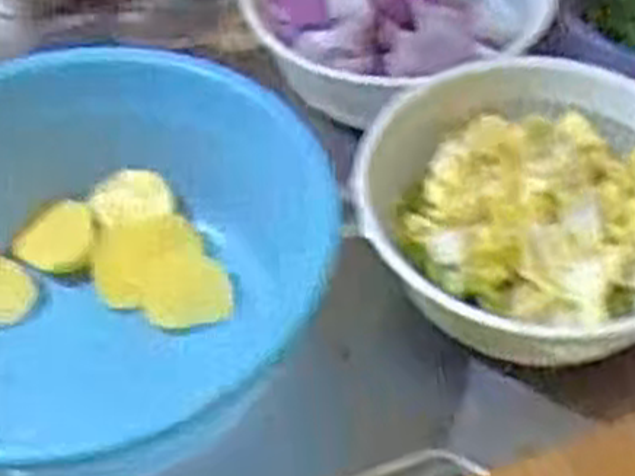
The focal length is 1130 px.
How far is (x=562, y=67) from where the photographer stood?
71.2 cm

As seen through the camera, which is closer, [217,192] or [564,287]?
[564,287]

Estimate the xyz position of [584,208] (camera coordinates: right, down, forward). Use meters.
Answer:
(0.164, -0.018, 0.688)

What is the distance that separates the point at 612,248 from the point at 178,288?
0.282 meters

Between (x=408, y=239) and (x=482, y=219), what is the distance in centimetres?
4.6

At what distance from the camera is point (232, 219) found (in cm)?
84.7

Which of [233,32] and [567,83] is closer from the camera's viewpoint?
[567,83]

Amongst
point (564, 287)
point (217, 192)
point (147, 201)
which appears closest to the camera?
point (564, 287)

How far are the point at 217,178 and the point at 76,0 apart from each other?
1.374ft

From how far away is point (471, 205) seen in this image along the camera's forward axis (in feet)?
2.233

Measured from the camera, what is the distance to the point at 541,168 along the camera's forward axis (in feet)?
2.297

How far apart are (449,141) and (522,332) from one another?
0.511 ft

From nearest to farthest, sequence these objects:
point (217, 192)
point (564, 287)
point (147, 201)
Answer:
1. point (564, 287)
2. point (147, 201)
3. point (217, 192)

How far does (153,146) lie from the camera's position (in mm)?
813

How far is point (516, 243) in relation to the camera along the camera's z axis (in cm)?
66.9

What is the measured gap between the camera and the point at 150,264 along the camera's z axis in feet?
2.490

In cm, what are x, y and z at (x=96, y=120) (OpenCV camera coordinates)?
(-15.7, -8.4, 81.2)

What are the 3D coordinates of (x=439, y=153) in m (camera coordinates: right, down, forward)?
(0.077, -0.054, 0.717)

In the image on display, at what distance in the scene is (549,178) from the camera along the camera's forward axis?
696 mm

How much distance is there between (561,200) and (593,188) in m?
0.026

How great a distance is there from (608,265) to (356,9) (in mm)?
281

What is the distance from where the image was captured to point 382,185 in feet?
2.450

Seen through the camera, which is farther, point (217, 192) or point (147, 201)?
point (217, 192)
